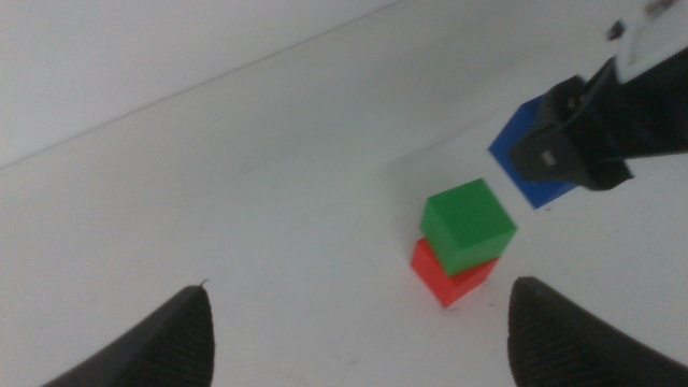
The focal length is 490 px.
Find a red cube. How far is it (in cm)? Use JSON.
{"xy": [447, 286], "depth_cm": 41.3}
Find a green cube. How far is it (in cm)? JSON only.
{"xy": [467, 225], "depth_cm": 36.9}
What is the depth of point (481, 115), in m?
0.577
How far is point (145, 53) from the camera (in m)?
0.535
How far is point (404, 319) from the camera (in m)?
0.440
